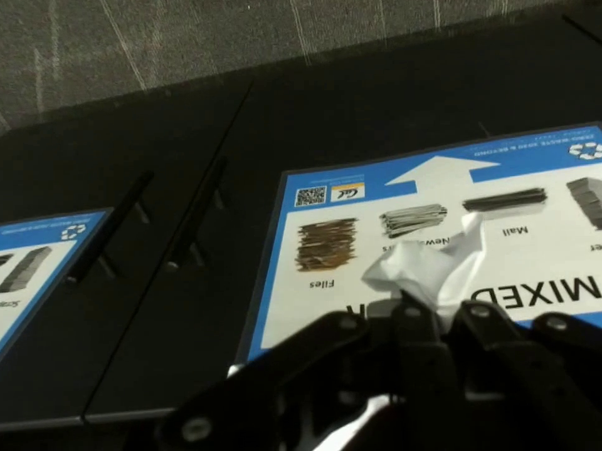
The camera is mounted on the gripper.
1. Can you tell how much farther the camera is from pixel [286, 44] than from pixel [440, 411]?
0.719 meters
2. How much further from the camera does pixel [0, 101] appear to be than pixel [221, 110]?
0.251 meters
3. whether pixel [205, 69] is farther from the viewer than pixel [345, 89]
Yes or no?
yes
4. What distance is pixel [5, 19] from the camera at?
0.838 meters
